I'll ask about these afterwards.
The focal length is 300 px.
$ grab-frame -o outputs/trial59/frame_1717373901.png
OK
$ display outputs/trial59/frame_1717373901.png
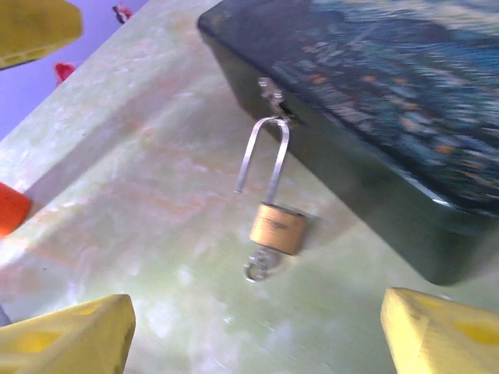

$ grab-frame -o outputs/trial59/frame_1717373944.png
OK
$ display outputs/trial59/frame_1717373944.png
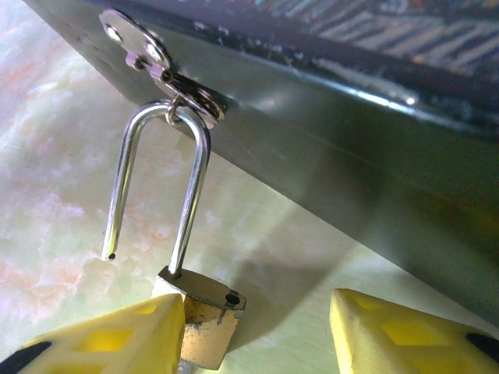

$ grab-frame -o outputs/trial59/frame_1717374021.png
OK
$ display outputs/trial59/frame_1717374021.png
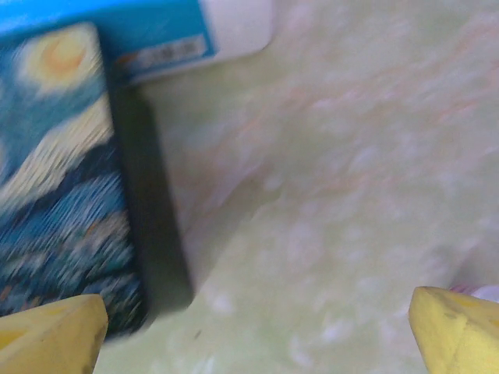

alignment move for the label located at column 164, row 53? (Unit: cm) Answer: 6.8 cm to the left, then 6.9 cm up
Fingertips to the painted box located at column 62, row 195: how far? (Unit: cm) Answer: roughly 11.5 cm
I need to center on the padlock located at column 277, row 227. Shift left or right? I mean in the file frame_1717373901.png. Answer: right
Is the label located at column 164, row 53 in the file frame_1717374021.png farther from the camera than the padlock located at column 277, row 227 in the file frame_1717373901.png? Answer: yes
